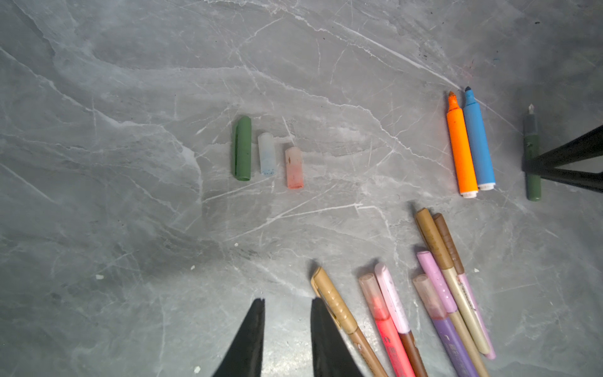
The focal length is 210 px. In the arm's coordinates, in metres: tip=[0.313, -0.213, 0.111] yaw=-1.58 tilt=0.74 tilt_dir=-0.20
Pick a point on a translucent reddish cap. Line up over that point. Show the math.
Translucent reddish cap: pixel (369, 284)
Where the gripper would land: (268, 281)
Offset right in the picture ≈ 0.092 m
Offset up in the picture ≈ -0.005 m
Picture right, in the arm's axes = (cos(yaw), sin(yaw)) = (cos(-1.58), sin(-1.58)) = (-0.009, -1.000)
Picture up, in the arm's axes = (-sin(yaw), cos(yaw)) = (1.000, -0.009)
Move = offset right × picture right + offset up × picture up = 0.092 × (-0.009, -1.000) + (-0.005) × (1.000, -0.009) = (-0.006, -0.092) m
Target = tip + move = (0.313, -0.213) + (-0.006, -0.092) = (0.307, -0.305) m
Length of the move = √((-0.006)² + (-0.092)²) = 0.092 m
Lined up to begin with (within 0.02 m)? 0.092 ≥ 0.02, so no
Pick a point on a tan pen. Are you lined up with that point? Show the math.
Tan pen: pixel (432, 237)
Where the gripper would land: (268, 281)
Offset right in the picture ≈ 0.162 m
Offset up in the picture ≈ 0.034 m
Picture right, in the arm's axes = (cos(yaw), sin(yaw)) = (cos(-1.58), sin(-1.58)) = (-0.009, -1.000)
Picture up, in the arm's axes = (-sin(yaw), cos(yaw)) = (1.000, -0.009)
Move = offset right × picture right + offset up × picture up = 0.162 × (-0.009, -1.000) + 0.034 × (1.000, -0.009) = (0.033, -0.162) m
Target = tip + move = (0.313, -0.213) + (0.033, -0.162) = (0.346, -0.375) m
Length of the move = √(0.033² + (-0.162)²) = 0.165 m
Lined up (within 0.02 m)? 0.165 ≥ 0.02, so no
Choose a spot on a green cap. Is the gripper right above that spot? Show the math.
Green cap: pixel (241, 135)
Where the gripper would land: (268, 281)
Offset right in the picture ≈ -0.028 m
Offset up in the picture ≈ 0.124 m
Picture right, in the arm's axes = (cos(yaw), sin(yaw)) = (cos(-1.58), sin(-1.58)) = (-0.009, -1.000)
Picture up, in the arm's axes = (-sin(yaw), cos(yaw)) = (1.000, -0.009)
Move = offset right × picture right + offset up × picture up = -0.028 × (-0.009, -1.000) + 0.124 × (1.000, -0.009) = (0.124, 0.027) m
Target = tip + move = (0.313, -0.213) + (0.124, 0.027) = (0.437, -0.186) m
Length of the move = √(0.124² + 0.027²) = 0.127 m
Lined up (within 0.02 m)? 0.127 ≥ 0.02, so no
